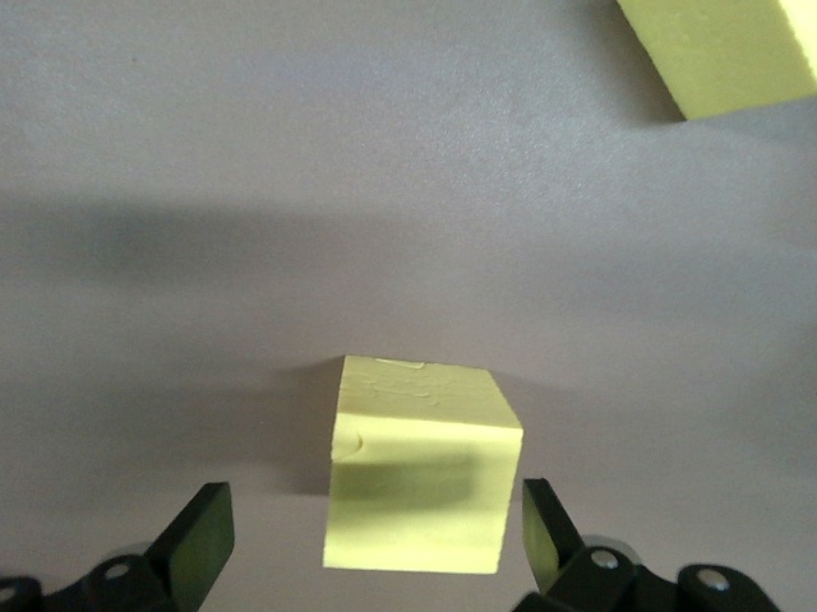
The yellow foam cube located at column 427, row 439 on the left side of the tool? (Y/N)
N.
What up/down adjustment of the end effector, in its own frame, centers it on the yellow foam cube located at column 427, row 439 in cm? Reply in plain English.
Move 1.7 cm up.
